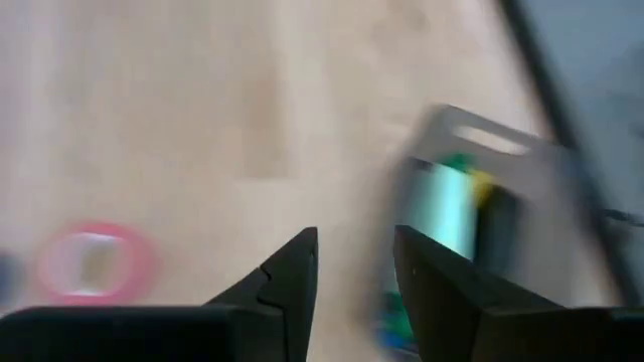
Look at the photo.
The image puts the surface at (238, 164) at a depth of 29 cm.
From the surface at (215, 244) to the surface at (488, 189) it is 24 cm.
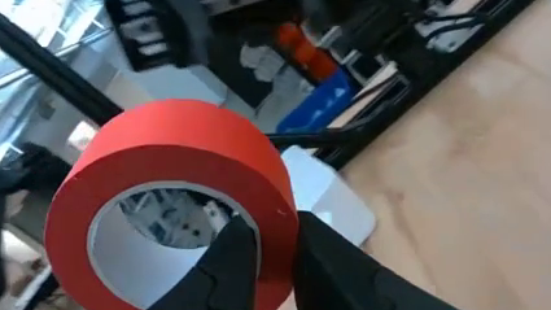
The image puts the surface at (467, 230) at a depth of 39 cm.
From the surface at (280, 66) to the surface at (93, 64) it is 268 cm.
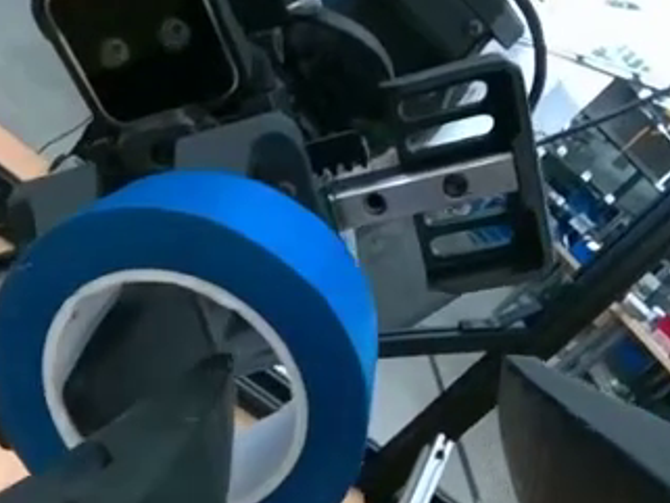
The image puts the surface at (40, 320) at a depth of 10 cm.
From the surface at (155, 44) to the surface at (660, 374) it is 470 cm.
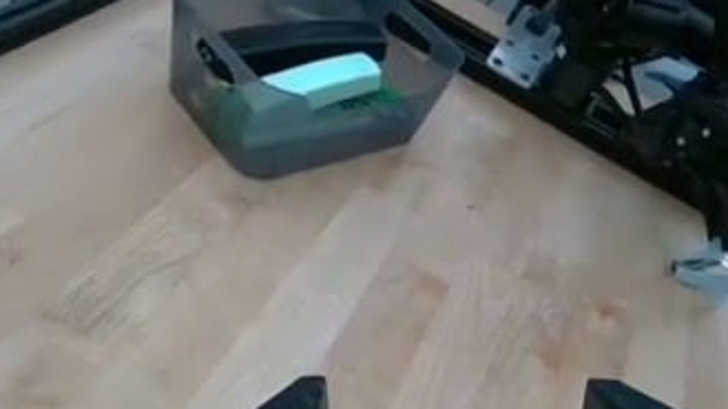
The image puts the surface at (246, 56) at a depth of 53 cm.
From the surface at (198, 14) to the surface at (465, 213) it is 24 cm.
